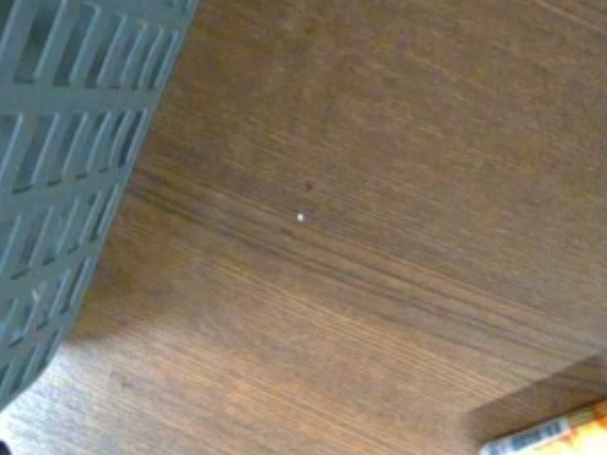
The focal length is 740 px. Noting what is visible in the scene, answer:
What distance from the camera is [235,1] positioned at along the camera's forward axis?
14.59 inches

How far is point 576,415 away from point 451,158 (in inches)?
5.48

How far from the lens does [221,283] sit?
1.274ft

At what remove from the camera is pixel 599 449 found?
0.334 meters

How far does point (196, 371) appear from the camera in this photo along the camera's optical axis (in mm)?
396

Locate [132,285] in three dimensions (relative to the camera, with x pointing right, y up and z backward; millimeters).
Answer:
(-87, -30, -398)

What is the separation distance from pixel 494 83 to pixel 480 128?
2.3cm

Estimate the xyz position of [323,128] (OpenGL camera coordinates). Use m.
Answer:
(0.011, 0.049, -0.369)

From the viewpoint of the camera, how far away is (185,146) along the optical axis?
1.260 ft

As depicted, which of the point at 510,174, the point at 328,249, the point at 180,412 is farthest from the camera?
the point at 180,412

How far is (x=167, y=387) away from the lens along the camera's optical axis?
1.315ft

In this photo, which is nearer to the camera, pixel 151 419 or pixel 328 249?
pixel 328 249

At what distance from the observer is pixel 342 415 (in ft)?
1.257

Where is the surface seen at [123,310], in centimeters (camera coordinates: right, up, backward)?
(-9.2, -4.3, -40.1)

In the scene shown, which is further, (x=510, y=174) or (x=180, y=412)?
(x=180, y=412)

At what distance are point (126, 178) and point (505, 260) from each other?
0.635 feet

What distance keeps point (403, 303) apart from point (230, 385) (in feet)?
0.331

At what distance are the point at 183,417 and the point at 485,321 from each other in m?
0.167

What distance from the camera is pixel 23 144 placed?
0.771ft

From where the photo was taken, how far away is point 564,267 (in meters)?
0.352

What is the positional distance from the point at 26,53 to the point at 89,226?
14.5cm

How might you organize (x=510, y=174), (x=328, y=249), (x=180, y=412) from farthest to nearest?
(x=180, y=412)
(x=328, y=249)
(x=510, y=174)

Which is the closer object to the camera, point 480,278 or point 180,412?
point 480,278
